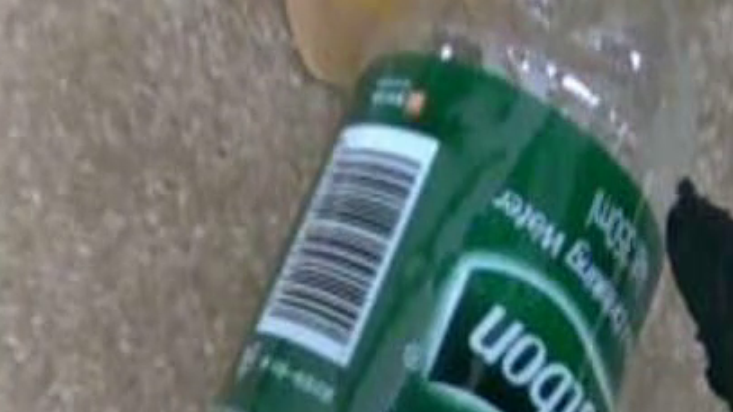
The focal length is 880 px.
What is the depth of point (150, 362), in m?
0.193
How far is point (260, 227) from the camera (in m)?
0.201
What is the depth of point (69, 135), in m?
0.210
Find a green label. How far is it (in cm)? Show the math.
Location: (460, 297)
Endpoints: (285, 253), (614, 394)
Apparent span = sqrt((614 - 285)^2 + (394 - 253)^2) = 358 px
True span: about 5.5 cm
Distance from the camera = focal length * true span / apparent span = 880 * 5.5 / 358 = 13.5 cm
